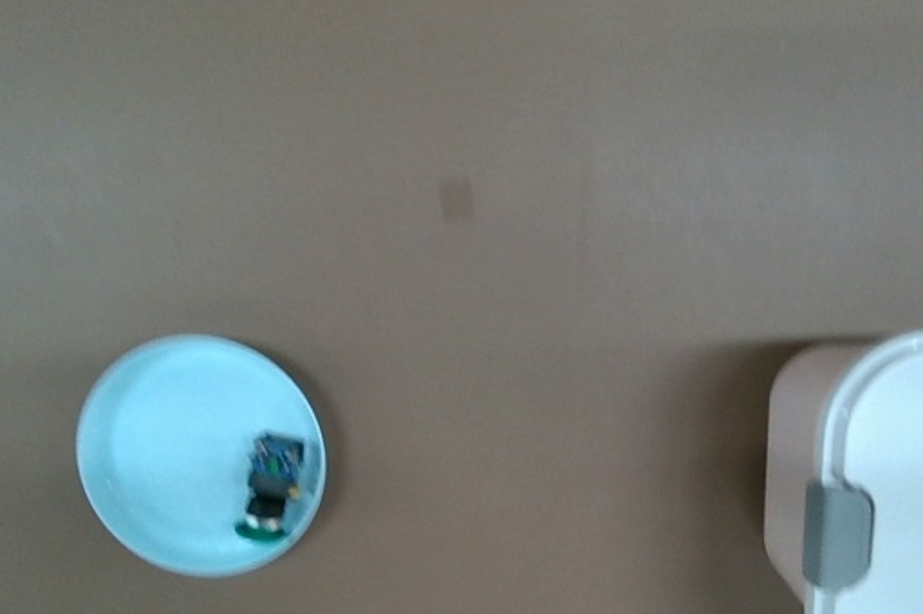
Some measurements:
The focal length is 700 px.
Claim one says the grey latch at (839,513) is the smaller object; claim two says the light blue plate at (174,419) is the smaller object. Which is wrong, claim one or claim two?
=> Claim two.
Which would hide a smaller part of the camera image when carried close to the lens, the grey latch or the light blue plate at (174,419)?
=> The grey latch.
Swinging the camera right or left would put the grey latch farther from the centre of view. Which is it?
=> Left.
